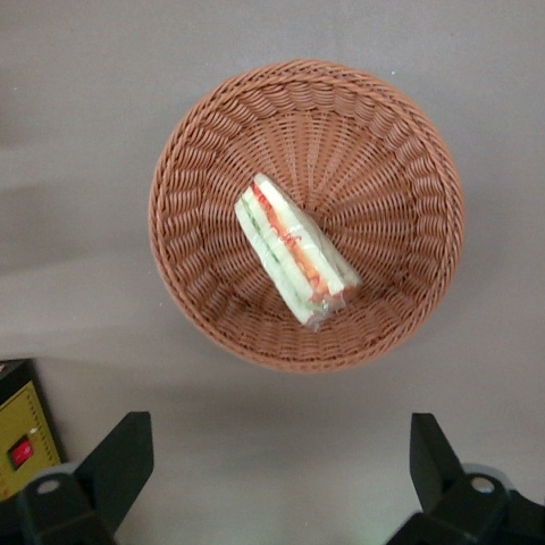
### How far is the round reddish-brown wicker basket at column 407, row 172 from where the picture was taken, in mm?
428

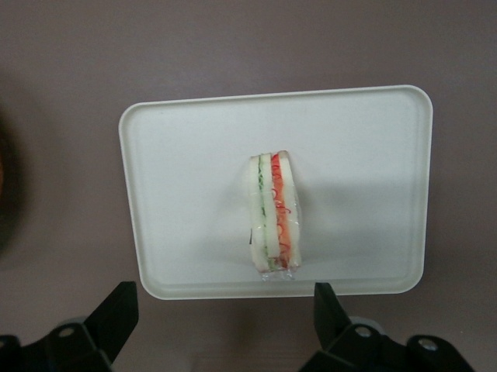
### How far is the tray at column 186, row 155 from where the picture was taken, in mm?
385

